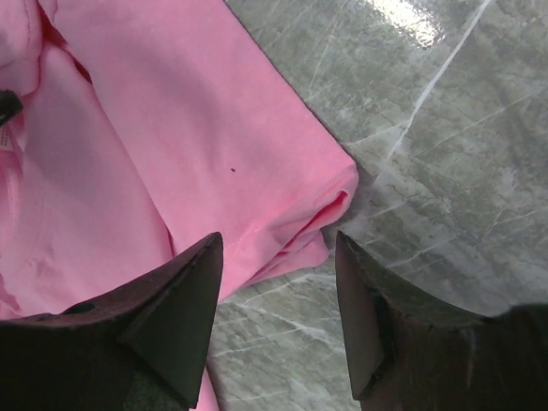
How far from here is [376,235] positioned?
166mm

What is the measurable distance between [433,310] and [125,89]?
0.169 meters

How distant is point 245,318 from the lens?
0.726ft

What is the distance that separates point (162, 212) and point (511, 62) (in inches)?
6.61

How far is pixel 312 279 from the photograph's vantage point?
0.624ft

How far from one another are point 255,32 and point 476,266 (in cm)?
13.9

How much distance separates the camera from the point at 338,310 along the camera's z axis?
18.9 cm

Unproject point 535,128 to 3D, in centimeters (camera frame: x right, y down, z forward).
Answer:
(9.3, -2.8, 12.5)

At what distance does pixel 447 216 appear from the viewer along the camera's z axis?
0.149 metres

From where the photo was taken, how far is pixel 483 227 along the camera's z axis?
0.471ft

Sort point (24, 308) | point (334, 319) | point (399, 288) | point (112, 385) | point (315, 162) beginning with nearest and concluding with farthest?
point (112, 385), point (399, 288), point (315, 162), point (334, 319), point (24, 308)

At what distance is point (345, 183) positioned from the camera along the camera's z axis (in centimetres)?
15.1

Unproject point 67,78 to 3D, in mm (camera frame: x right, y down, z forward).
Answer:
(-116, -71, 208)

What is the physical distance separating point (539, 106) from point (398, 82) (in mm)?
50

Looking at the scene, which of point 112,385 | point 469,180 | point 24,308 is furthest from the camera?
point 24,308

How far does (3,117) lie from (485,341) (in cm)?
24.7

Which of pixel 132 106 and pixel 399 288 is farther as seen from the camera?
pixel 132 106

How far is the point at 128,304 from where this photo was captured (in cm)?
8.0

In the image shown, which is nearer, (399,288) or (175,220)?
(399,288)

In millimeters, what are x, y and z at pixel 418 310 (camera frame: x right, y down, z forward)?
(29, 21, 73)

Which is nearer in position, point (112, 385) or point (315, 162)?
point (112, 385)

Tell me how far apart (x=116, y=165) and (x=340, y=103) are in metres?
0.131

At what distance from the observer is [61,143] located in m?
0.222
